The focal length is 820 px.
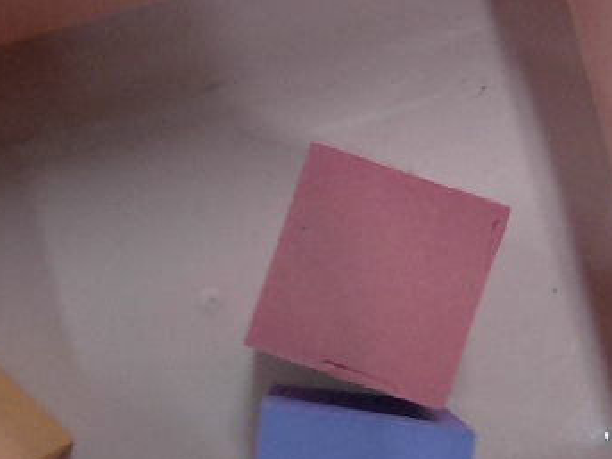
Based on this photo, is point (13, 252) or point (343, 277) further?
point (13, 252)

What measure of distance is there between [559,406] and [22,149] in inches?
8.45

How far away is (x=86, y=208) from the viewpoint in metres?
0.300

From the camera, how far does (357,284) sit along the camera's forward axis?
0.236 meters

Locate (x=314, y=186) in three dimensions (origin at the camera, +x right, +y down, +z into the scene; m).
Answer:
(0.003, -0.012, 0.239)

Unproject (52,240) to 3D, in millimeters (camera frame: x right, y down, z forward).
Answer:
(-92, 4, 300)

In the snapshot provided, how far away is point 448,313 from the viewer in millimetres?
235

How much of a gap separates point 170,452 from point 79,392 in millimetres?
40

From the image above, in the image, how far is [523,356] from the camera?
0.960 ft

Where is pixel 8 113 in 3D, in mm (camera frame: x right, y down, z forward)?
(-109, -42, 304)

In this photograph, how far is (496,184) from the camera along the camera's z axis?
29.8 cm

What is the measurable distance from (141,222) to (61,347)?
5.4cm

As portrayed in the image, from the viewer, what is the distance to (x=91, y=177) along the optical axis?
0.301 metres

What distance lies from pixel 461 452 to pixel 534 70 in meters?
0.142

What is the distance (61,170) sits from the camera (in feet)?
0.990

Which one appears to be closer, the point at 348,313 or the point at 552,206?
the point at 348,313

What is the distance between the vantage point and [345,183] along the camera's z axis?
239 mm

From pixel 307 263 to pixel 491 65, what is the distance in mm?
114

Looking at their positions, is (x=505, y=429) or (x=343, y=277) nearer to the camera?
(x=343, y=277)

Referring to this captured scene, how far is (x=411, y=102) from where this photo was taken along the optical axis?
300 millimetres

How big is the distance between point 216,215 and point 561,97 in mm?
130
